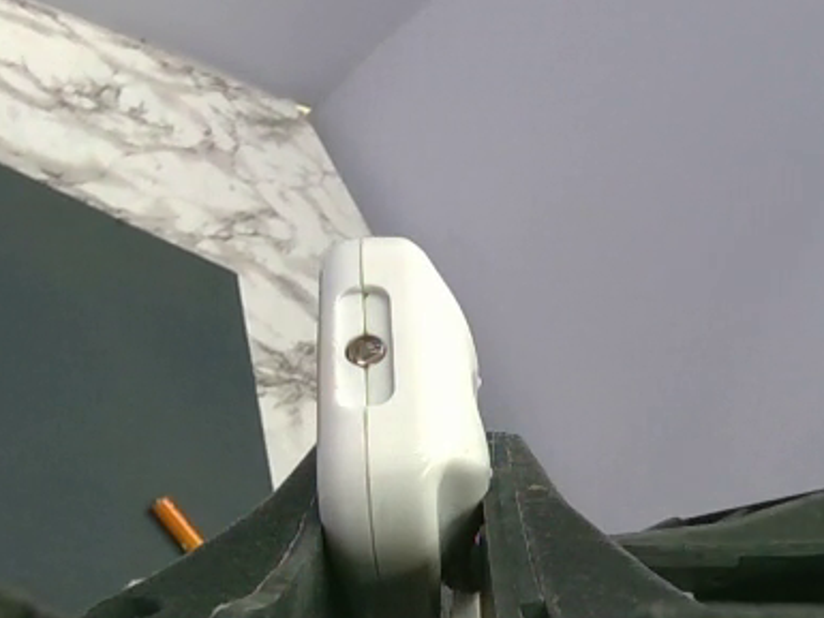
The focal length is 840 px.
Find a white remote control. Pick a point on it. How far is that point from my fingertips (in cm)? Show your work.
Where the fingertips would meet: at (429, 454), depth ≈ 14.9 cm
White remote control: at (401, 428), depth ≈ 9.9 cm
Forward = object depth - fingertip depth = 9.9 - 14.9 = -5.0 cm
Right of the fingertips ≈ -0.1 cm
Down from the fingertips ≈ -0.9 cm
Straight-line distance = √(forward² + right² + down²) = √((-5.0)² + (-0.1)² + (-0.9)²) = 5.1 cm
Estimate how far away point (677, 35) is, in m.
0.856
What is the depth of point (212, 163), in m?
0.795
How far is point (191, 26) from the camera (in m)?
0.846
